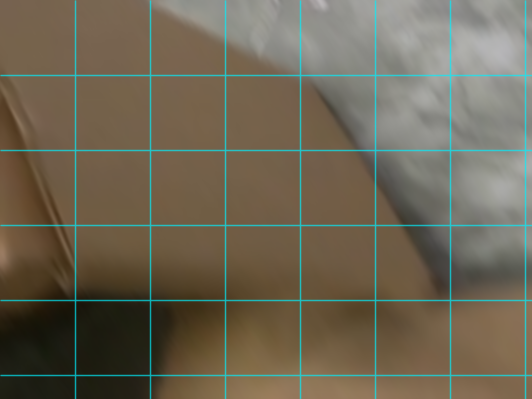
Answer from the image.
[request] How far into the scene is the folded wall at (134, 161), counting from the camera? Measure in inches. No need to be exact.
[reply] 5
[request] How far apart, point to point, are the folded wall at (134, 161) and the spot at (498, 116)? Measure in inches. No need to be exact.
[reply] 4
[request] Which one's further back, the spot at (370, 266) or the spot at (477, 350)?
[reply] spot at (477, 350)
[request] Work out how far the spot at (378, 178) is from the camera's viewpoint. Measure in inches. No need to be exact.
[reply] 8
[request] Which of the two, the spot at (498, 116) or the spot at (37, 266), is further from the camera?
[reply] spot at (498, 116)
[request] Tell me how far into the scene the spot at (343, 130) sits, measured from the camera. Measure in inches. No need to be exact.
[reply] 8
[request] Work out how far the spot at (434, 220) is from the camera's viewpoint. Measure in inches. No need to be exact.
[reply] 8
